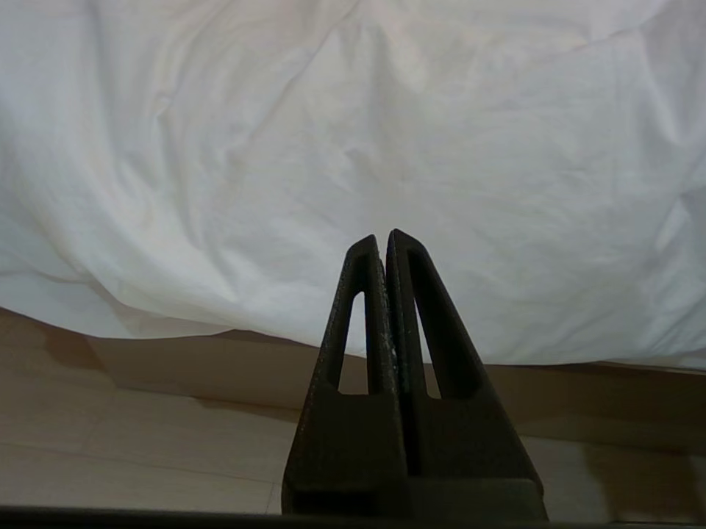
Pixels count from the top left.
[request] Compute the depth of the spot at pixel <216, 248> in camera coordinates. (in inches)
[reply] It's roughly 14.7 in from the lens.
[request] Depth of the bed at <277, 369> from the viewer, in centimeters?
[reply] It's 69.9 cm away.
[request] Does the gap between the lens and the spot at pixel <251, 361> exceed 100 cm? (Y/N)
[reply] N
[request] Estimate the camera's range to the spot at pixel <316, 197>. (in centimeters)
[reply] 37.9 cm or so.
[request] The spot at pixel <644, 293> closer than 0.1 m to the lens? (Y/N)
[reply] N
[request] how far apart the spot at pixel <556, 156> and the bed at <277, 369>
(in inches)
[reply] Close to 19.3 in.
